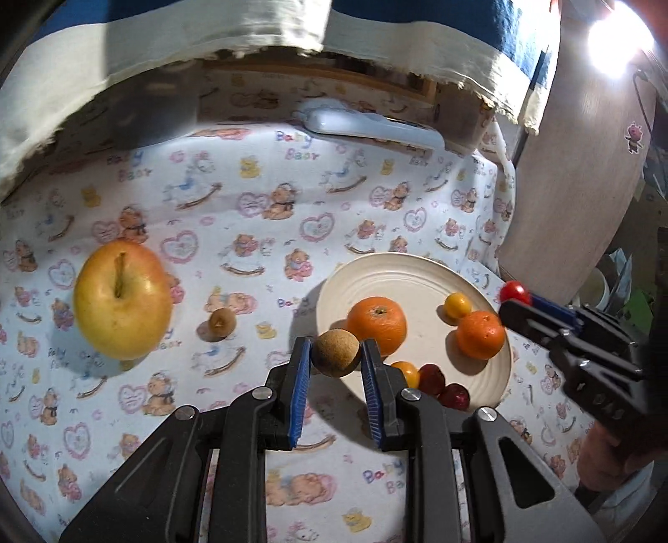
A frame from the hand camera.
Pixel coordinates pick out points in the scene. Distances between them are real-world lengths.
spatial distance pixel x=182, y=167 to pixel x=260, y=161: 6.0 cm.
pixel x=358, y=260 depth (from camera): 26.1 cm.
lens-to-brown fruit at x=335, y=352 distance: 11.0 cm.
pixel x=260, y=161 z-depth: 17.6 cm.
pixel x=335, y=315/pixel x=466, y=218 farther from lens: Pixel x=466, y=218.
front-most of pixel x=182, y=167, pixel x=217, y=416: Pixel x=217, y=416.
range to pixel x=130, y=323: 12.8 cm.
